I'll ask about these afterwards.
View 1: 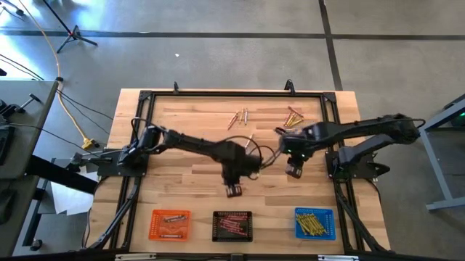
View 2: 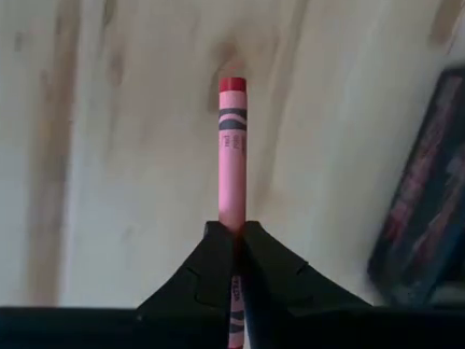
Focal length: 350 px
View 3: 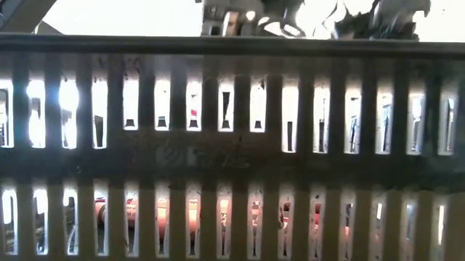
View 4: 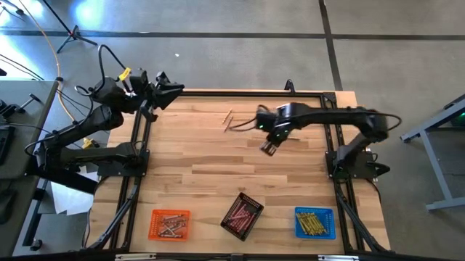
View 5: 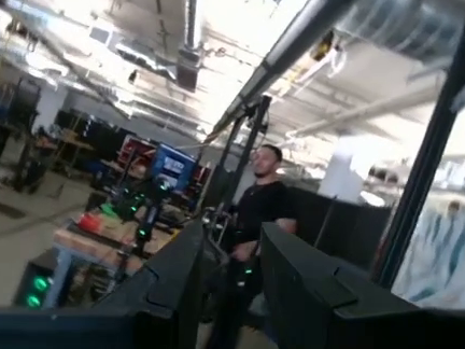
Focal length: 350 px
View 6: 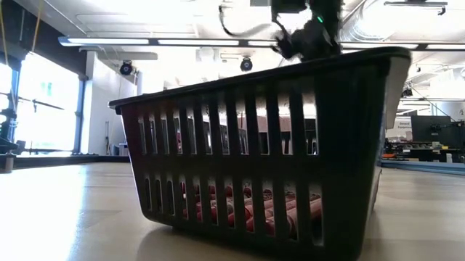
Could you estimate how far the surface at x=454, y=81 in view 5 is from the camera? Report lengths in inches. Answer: 27.4 inches
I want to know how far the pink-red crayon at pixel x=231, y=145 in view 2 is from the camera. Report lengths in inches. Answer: 4.1 inches
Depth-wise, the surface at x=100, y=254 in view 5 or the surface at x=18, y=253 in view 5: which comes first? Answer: the surface at x=100, y=254 in view 5
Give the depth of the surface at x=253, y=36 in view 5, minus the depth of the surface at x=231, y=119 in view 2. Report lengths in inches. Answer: 144.2 inches
